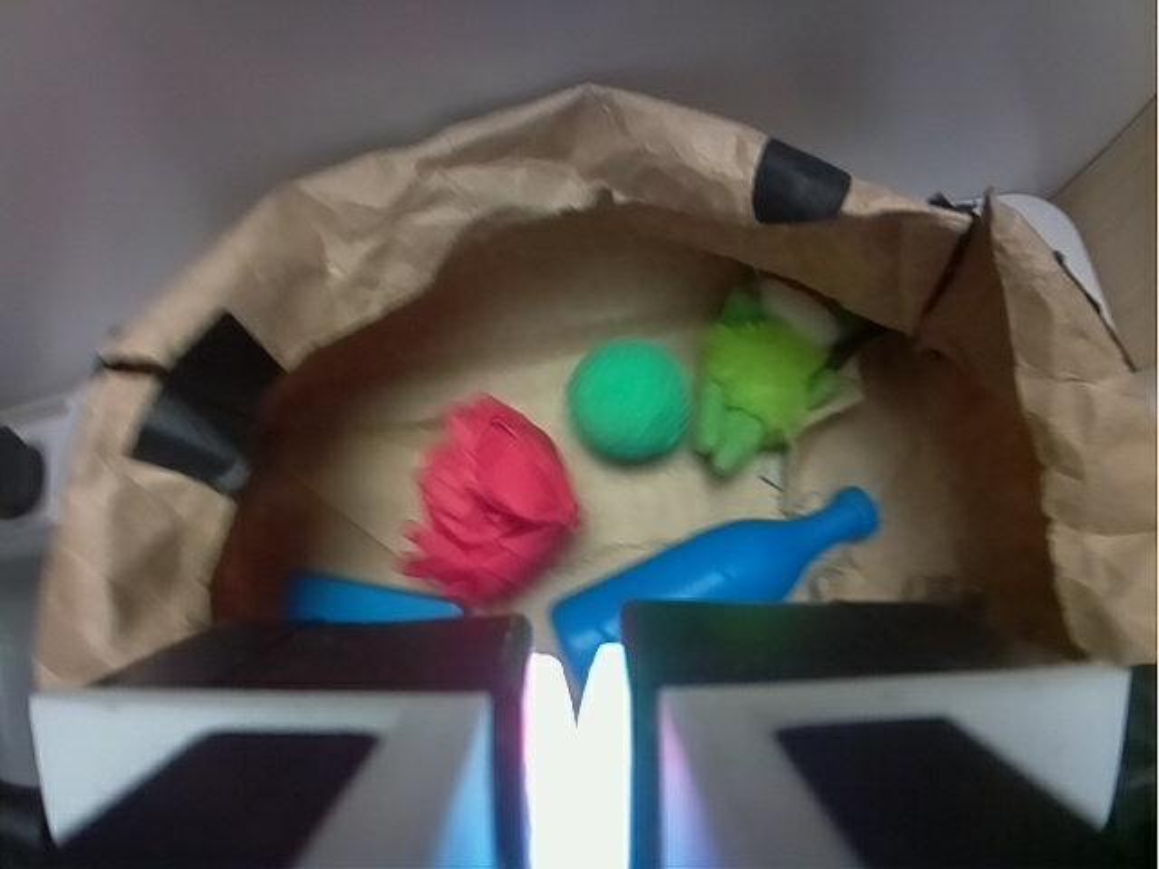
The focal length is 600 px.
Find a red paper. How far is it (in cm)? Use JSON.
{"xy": [493, 484], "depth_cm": 17.3}
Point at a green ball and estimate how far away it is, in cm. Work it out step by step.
Location: (629, 402)
Edge pixels: (619, 341), (639, 461)
Size in the image = √((639 − 619)² + (461 − 341)²) = 122 px
True size ≈ 3.9 cm
Depth = focal length × true size / size in the image = 600 × 3.9 / 122 = 19.2 cm
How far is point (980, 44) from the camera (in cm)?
13.9
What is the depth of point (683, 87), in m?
0.142
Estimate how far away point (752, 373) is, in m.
0.184
